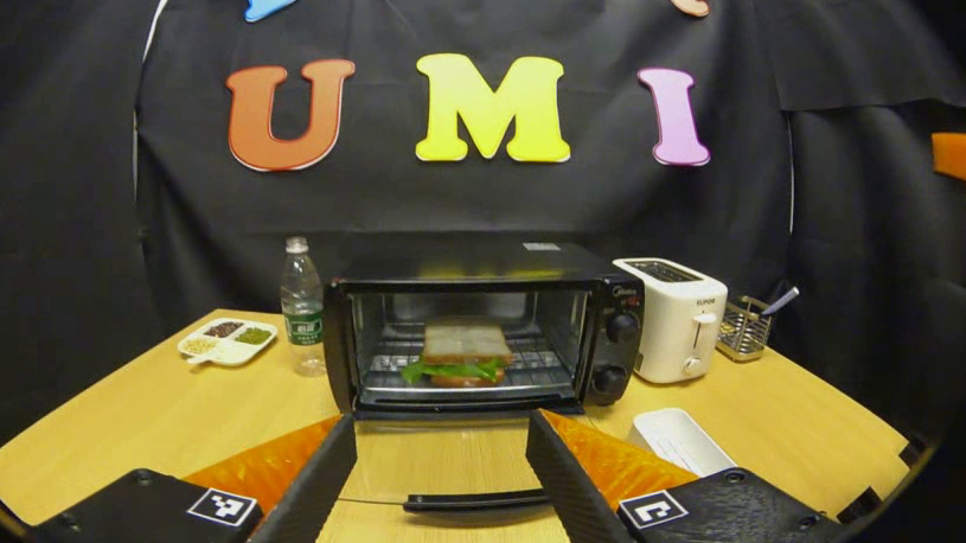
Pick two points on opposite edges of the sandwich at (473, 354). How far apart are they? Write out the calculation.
True span ≈ 9.7 cm
Endpoints: (422, 352), (512, 356)
Span in the image = √((512 - 422)² + (356 - 352)²) = 90 px
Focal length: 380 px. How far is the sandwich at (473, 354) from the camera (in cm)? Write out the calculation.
Distance from the camera = focal length × true span / span in the image = 380 × 9.7 / 90 = 41.0 cm
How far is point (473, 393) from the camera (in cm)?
38.3
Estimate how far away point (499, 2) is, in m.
0.734
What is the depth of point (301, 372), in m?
0.477
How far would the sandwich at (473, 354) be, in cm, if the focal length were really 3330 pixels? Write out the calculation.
Distance from the camera = focal length × true span / span in the image = 3330 × 9.7 / 90 = 358.9 cm
